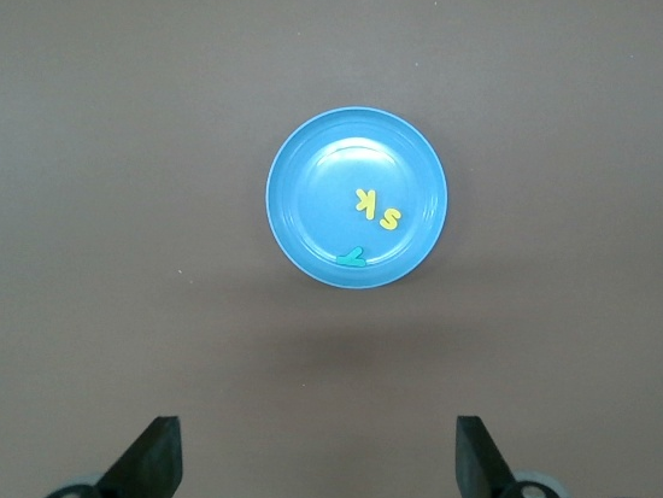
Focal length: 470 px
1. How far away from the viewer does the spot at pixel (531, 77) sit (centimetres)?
Estimated at 49.7 centimetres.
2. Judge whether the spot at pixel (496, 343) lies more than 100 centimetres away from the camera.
nope
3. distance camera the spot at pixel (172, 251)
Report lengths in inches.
Around 21.9 inches.
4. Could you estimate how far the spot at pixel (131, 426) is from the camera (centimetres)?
Close to 59.6 centimetres.
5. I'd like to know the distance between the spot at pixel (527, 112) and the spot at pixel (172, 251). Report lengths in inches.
Just about 17.0 inches.
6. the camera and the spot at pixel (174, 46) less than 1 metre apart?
yep
